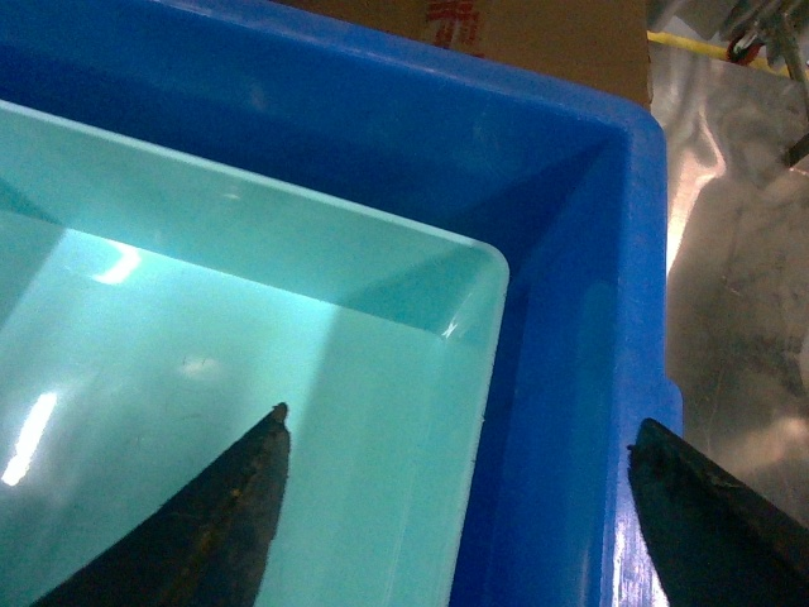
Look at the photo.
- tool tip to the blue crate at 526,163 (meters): 0.154
